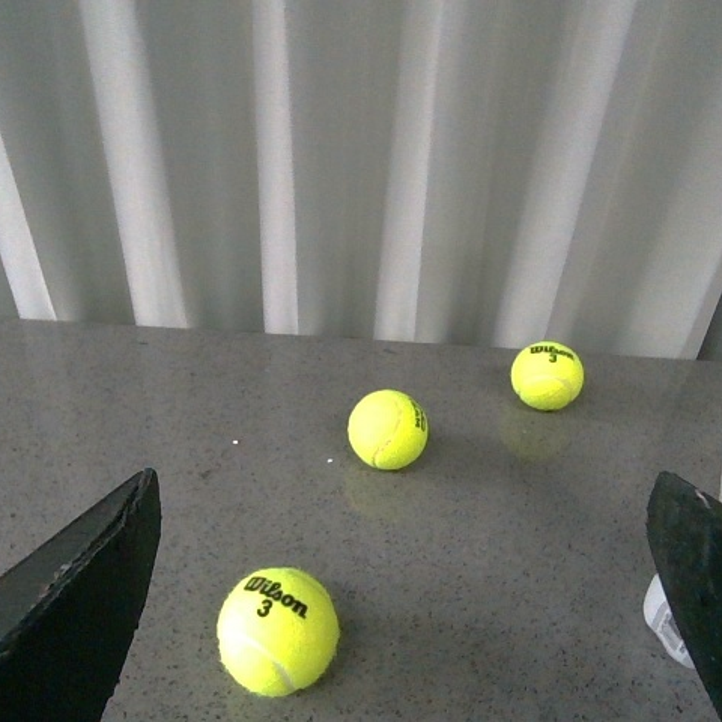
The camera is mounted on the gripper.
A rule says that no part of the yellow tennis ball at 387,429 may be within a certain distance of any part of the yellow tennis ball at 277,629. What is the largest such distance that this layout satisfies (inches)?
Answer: About 6.3 inches.
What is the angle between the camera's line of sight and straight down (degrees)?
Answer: About 61°.
